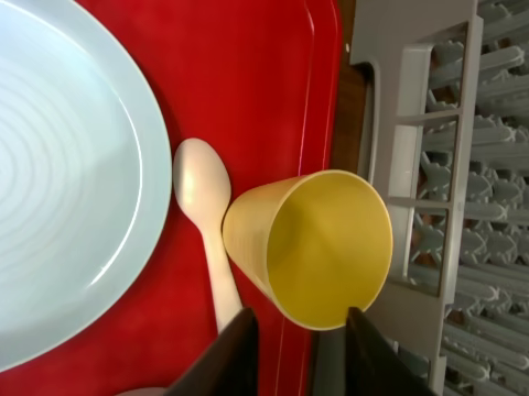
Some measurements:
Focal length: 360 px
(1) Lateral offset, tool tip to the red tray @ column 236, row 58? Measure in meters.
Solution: left: 0.043 m
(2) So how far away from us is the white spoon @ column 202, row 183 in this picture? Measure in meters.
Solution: 0.209 m
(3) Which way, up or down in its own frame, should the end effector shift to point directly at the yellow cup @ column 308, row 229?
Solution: down
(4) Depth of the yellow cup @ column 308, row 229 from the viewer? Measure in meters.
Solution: 0.233 m
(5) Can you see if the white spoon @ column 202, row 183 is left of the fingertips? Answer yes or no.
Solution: yes
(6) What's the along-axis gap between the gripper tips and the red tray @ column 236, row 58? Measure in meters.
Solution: 0.172 m
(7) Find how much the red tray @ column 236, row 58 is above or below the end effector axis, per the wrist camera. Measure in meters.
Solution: up: 0.053 m
